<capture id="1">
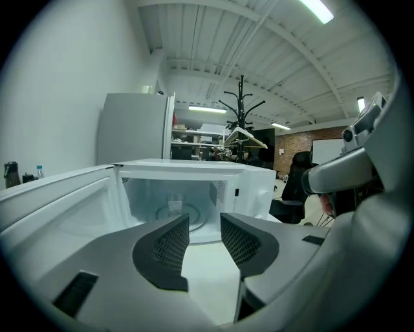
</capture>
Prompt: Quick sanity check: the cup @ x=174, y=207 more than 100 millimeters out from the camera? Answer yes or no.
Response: yes

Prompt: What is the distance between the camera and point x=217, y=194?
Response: It's roughly 323 millimeters from the lens.

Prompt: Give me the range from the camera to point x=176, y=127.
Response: 2998 millimeters or so.

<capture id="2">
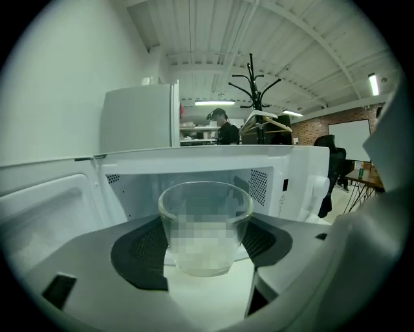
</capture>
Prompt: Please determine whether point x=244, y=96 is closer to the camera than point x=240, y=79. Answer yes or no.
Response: no

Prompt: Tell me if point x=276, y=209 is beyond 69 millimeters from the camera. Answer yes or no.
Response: yes

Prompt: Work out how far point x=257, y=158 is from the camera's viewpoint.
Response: 136 millimeters, roughly.

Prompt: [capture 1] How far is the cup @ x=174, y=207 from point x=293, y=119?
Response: I get 5134 millimeters.

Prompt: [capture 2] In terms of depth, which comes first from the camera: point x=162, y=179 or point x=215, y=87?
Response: Going with point x=162, y=179.

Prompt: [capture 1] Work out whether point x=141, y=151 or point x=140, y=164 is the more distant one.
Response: Point x=141, y=151, it's more distant.

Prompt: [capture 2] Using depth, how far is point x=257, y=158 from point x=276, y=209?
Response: About 105 millimeters, straight-line.

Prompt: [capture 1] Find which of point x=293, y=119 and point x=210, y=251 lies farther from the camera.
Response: Point x=293, y=119.

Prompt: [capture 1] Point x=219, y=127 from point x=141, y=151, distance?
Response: Roughly 3617 millimeters in a straight line.

